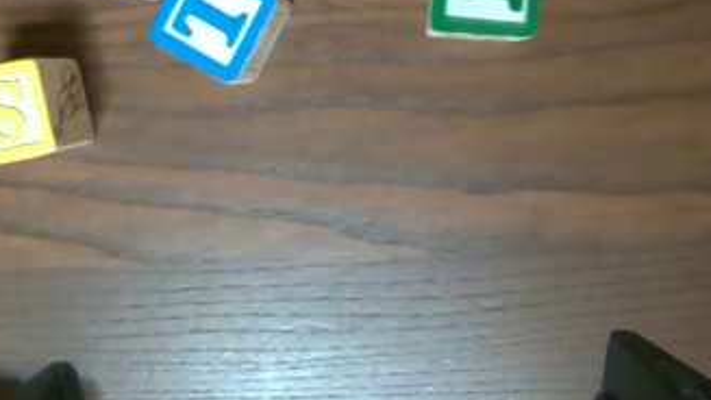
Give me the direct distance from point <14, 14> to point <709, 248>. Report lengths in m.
0.248 m

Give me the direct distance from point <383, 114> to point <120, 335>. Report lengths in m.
0.124 m

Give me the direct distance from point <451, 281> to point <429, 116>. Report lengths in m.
0.056 m

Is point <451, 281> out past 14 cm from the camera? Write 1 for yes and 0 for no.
1

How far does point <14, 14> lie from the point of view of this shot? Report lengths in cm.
23.7 cm

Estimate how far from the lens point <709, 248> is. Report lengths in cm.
23.6 cm

